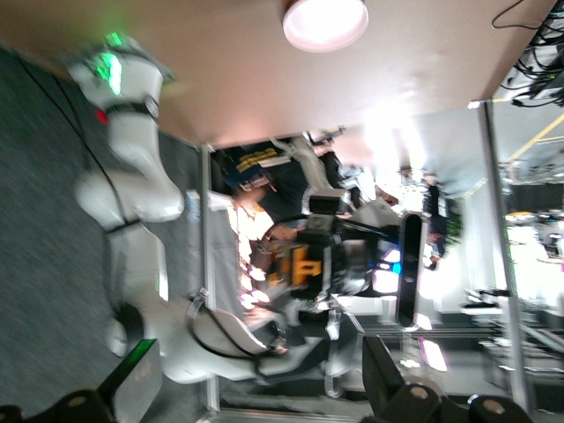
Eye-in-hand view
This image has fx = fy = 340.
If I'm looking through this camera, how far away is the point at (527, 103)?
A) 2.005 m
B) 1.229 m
B
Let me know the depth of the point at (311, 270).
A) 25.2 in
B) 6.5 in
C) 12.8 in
C
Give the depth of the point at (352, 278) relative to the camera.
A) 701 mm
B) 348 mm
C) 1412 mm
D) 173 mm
B
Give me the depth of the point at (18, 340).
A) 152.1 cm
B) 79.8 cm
B
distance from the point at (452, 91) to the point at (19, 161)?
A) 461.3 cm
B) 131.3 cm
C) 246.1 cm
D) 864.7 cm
B
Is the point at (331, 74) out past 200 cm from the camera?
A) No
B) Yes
A
